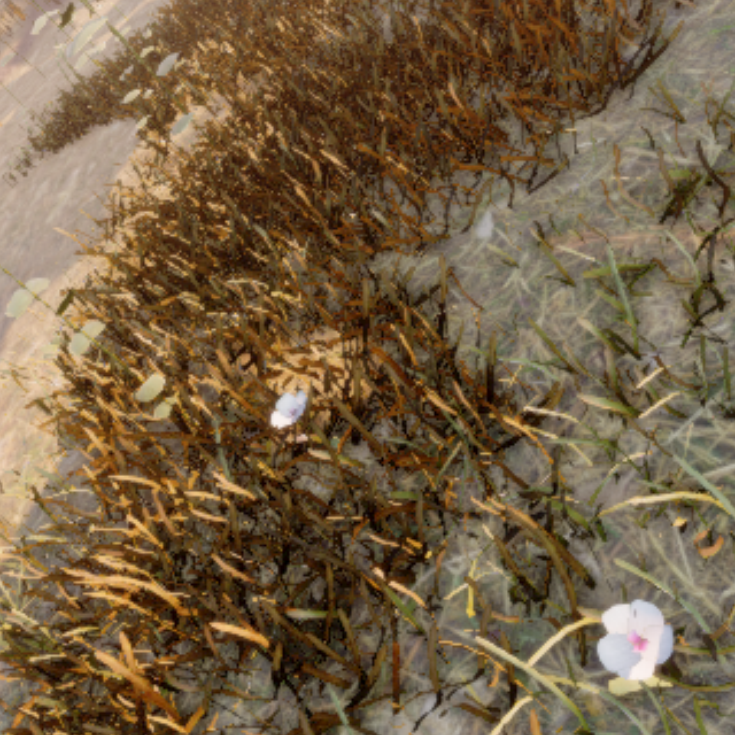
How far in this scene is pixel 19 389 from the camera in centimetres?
691

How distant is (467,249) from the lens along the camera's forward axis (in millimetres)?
4062

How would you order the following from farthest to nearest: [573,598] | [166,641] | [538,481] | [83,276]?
[83,276], [166,641], [538,481], [573,598]

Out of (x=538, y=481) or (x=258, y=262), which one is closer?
(x=538, y=481)

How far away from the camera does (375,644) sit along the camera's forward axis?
2906mm

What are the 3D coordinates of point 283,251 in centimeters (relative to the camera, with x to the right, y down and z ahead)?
(-58, -83, 520)

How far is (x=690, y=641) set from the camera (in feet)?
7.36

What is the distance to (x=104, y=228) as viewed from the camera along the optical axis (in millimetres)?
7632

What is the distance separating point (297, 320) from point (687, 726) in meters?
3.16

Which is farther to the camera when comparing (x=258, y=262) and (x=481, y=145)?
(x=258, y=262)

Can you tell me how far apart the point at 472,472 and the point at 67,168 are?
30.2ft

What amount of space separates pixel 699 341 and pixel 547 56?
2.55 metres

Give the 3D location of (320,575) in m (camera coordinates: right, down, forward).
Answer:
(-0.19, 0.86, 3.11)

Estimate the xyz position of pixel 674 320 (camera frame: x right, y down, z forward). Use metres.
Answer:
(1.27, -0.20, 2.96)

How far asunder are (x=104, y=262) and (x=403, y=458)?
18.0ft

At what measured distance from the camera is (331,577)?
9.54 ft

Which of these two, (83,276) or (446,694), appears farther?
(83,276)

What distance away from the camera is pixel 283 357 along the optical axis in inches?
176

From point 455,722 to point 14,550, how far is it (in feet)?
10.0

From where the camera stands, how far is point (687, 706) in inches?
84.6

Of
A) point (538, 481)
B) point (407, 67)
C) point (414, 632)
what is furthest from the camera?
point (407, 67)

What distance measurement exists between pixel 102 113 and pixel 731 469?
10041 mm

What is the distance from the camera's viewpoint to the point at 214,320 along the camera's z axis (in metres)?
4.69
